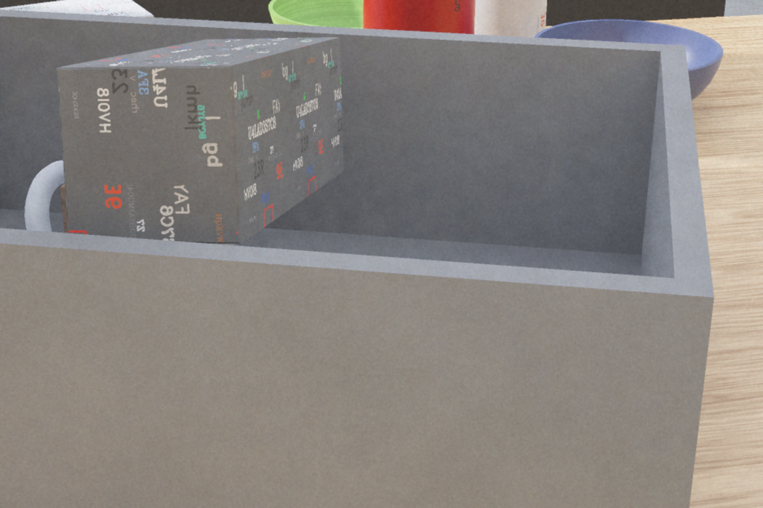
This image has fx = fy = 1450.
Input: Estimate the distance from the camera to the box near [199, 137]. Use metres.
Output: 0.545 m
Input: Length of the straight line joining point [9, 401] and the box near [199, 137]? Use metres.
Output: 0.126 m
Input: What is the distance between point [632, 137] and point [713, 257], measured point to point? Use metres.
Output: 0.090 m
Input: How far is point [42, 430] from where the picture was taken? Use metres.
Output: 0.559 m
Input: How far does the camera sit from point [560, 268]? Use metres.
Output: 0.784 m
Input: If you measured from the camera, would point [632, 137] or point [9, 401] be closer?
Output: point [9, 401]
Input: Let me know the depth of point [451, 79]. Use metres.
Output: 0.775 m
